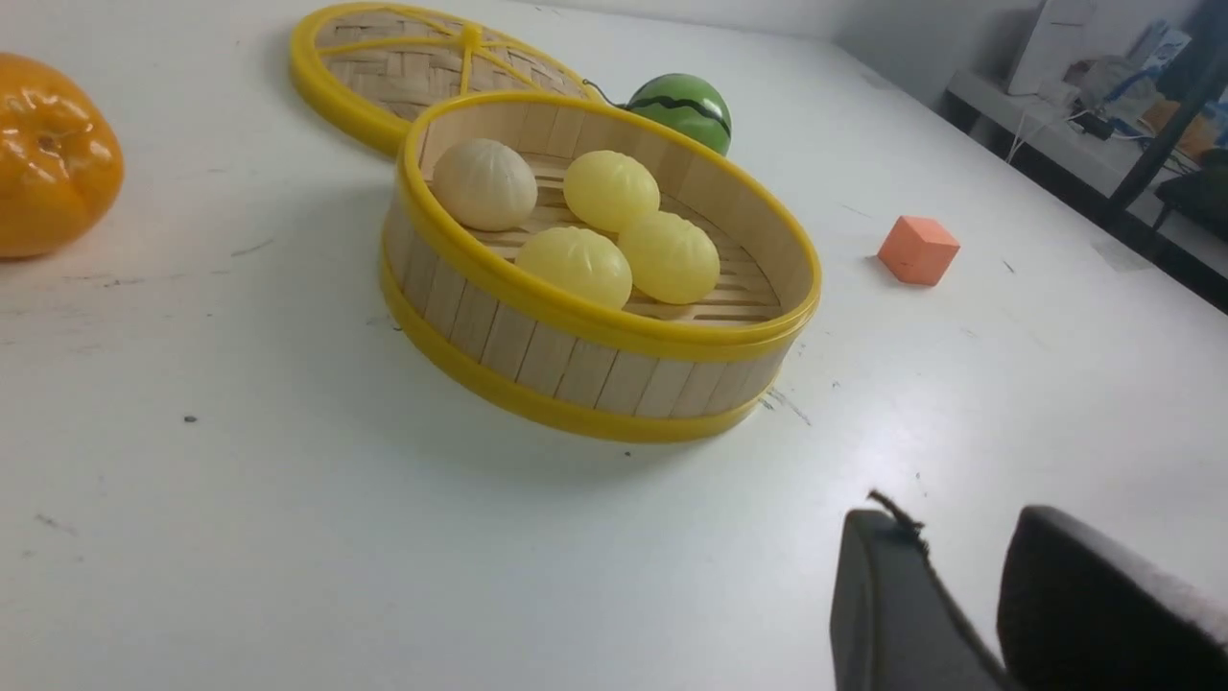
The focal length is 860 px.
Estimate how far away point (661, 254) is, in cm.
43.6
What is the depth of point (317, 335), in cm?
38.8
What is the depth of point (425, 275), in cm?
38.9
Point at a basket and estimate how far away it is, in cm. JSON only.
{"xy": [649, 372], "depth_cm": 37.8}
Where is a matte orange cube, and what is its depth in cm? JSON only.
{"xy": [918, 250], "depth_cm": 61.7}
